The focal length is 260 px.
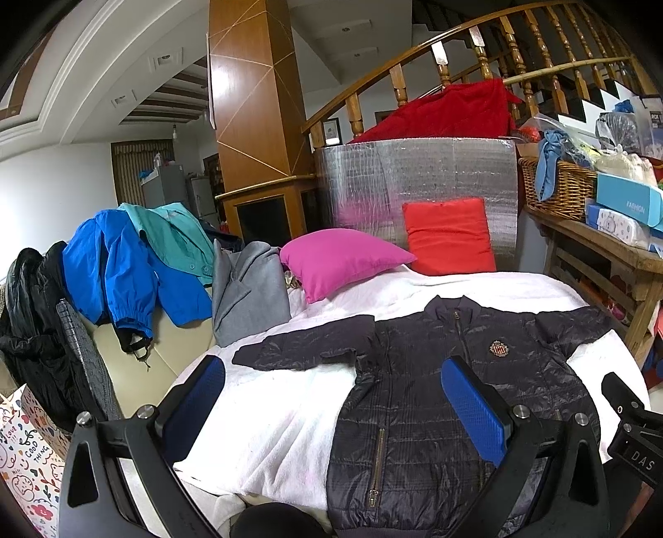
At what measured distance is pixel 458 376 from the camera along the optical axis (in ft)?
0.31

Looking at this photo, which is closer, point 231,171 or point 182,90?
point 231,171

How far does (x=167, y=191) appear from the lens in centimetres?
334.6

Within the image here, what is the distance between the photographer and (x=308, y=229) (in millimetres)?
1190

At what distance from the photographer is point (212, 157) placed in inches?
157.73

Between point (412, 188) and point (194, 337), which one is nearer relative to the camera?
point (194, 337)

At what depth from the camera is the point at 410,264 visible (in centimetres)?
104.7

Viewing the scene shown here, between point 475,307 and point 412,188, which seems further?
point 412,188

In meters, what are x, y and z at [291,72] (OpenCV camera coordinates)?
(-0.209, -1.119, 0.985)

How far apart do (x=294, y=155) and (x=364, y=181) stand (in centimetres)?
35.5

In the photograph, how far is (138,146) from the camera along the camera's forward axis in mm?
2982

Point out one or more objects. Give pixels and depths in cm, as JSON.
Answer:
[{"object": "white blanket", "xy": [286, 418], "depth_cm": 43.3}]

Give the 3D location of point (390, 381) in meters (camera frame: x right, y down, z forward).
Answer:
(0.118, 0.196, 0.474)

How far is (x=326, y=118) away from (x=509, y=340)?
4.126 ft

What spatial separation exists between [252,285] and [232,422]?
1.631ft

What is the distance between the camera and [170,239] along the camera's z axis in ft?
2.37

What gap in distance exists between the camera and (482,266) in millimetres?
936

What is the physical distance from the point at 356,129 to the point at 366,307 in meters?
0.89
